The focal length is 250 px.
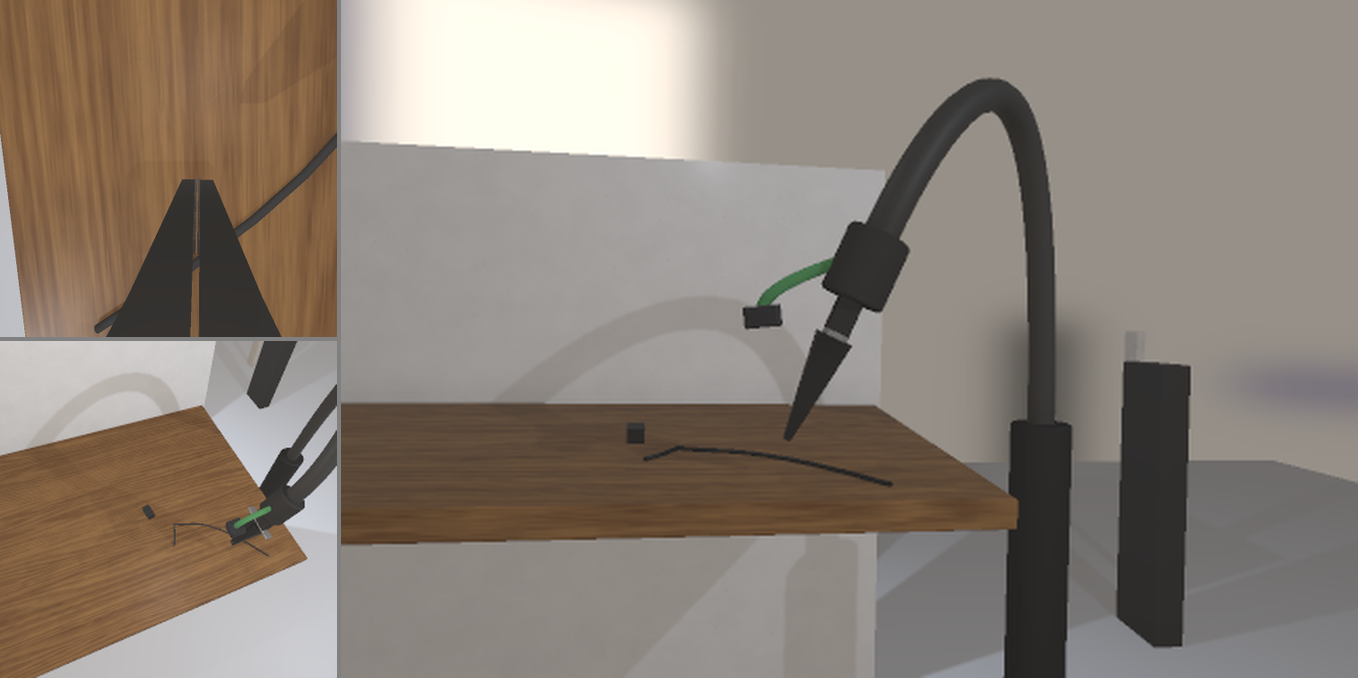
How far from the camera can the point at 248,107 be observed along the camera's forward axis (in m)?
0.146

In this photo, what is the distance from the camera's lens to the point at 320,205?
150mm

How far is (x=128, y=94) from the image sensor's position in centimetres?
15.2

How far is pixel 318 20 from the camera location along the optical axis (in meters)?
0.134

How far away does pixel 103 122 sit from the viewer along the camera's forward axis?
15.6cm

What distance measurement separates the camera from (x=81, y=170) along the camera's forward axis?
0.162 m

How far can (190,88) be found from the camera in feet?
0.483

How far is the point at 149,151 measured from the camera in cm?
15.5

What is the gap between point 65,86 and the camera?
0.507ft
